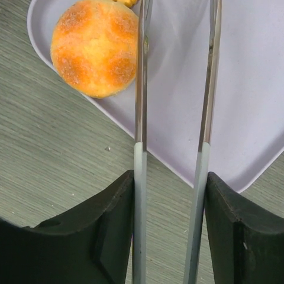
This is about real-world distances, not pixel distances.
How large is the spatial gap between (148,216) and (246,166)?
0.325 feet

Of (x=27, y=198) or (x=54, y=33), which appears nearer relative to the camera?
(x=54, y=33)

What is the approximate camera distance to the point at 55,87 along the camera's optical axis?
0.719 feet

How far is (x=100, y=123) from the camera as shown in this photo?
0.222 m

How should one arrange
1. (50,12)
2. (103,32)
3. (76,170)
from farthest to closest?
1. (76,170)
2. (50,12)
3. (103,32)

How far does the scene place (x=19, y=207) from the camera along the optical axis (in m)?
0.240

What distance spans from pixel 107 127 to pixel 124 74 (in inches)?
2.23

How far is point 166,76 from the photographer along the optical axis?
0.208 metres

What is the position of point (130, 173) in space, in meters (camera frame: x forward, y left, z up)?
(0.138, 0.006, -0.017)

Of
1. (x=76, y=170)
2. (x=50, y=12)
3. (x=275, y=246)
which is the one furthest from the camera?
(x=76, y=170)

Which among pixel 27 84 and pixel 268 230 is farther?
pixel 27 84

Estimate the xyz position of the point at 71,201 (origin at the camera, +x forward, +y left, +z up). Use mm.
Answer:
(236, 62, -53)

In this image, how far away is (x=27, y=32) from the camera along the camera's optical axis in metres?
0.213

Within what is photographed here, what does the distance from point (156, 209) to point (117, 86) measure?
0.115 meters

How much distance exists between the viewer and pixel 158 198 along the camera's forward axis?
0.230 meters

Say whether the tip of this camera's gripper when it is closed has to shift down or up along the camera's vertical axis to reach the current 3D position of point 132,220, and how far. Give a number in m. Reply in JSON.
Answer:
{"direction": "down", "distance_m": 0.019}

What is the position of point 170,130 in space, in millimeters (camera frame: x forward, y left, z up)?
(216, -24, 9)

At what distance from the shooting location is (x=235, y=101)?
0.680ft

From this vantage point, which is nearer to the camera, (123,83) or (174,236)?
(123,83)

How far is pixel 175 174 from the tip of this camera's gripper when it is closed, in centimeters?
6.3

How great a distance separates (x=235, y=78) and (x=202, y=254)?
16.4 centimetres

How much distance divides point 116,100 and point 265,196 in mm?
158

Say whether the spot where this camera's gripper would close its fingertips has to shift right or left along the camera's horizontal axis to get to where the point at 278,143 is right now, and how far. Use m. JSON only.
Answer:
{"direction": "right", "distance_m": 0.101}

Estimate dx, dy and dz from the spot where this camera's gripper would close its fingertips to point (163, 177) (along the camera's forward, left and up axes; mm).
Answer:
(78, -3, -12)

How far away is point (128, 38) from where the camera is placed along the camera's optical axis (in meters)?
0.175

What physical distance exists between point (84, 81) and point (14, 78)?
2.93 inches

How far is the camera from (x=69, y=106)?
22.1 centimetres
